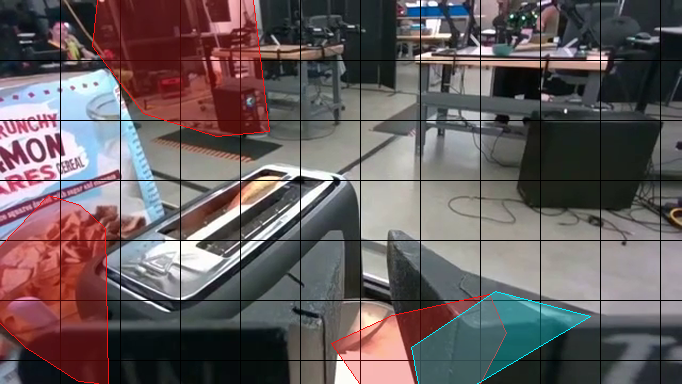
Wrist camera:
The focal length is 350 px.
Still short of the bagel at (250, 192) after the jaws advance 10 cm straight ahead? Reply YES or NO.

YES.

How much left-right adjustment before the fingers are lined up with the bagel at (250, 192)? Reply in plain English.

It comes to 10 cm left.

